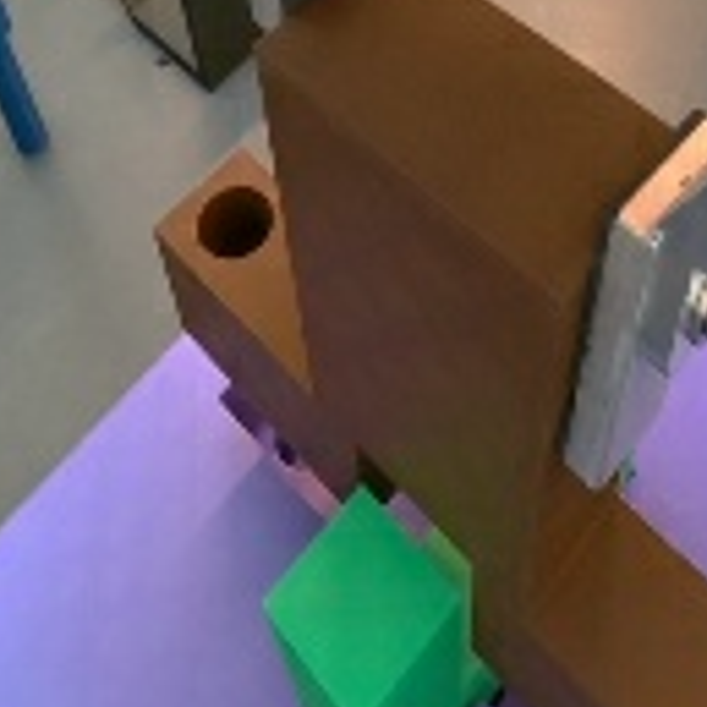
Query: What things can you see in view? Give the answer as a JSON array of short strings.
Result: ["large brown blocky structure", "brown part with a round hole", "green block", "grey metallic-looking piece", "purple-tinted flat surface", "grey floor", "blue post or leg"]
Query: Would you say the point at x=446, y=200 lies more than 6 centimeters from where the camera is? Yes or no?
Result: yes
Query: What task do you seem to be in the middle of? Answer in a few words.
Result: Possibly handling or assembling blocks
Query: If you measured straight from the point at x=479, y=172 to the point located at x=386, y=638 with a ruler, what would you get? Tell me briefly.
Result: About 7.8 centimeters, straight-line.
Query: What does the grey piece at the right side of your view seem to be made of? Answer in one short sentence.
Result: It looks like it is made of metal, though it could be grey plastic.
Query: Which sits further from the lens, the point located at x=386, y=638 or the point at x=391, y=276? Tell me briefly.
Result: I think the point located at x=386, y=638.
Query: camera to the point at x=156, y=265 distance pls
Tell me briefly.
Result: It's roughly 37.2 centimeters from the lens.
